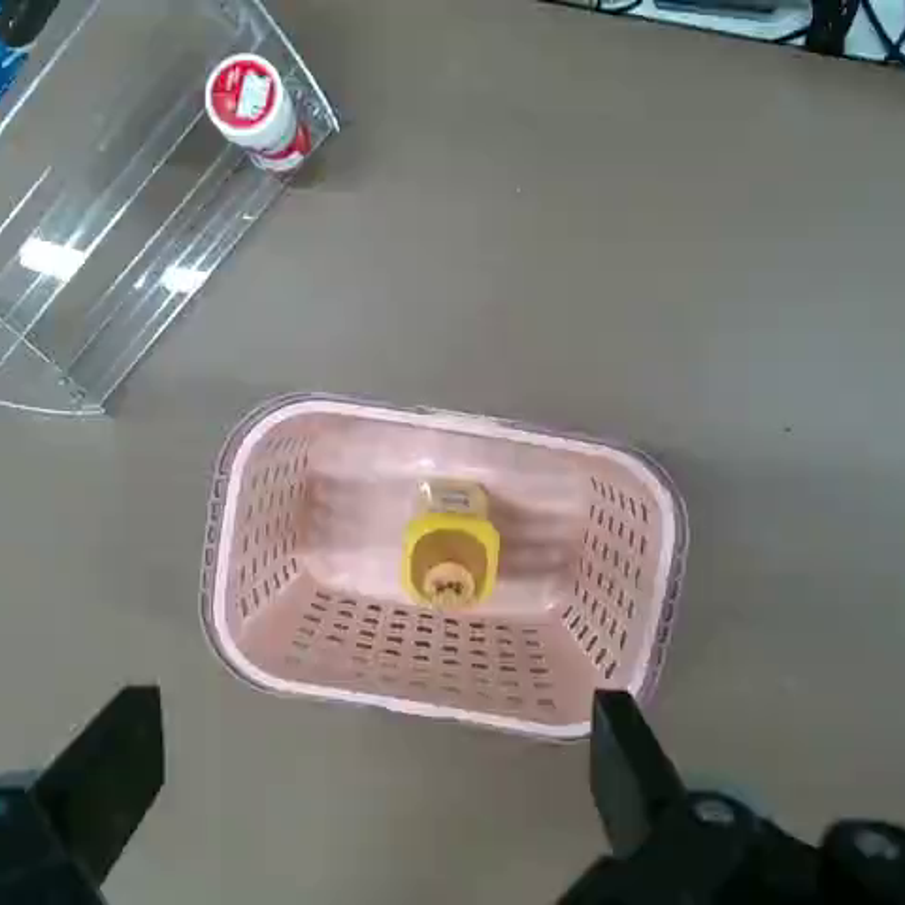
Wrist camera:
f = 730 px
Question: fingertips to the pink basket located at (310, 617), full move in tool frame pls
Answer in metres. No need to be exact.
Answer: The TCP reaches the pink basket located at (310, 617) after a tool-frame translation of 0.08 m to the left, 0.12 m down and 0.41 m forward.

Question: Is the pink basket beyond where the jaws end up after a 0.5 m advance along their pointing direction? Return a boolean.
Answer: false

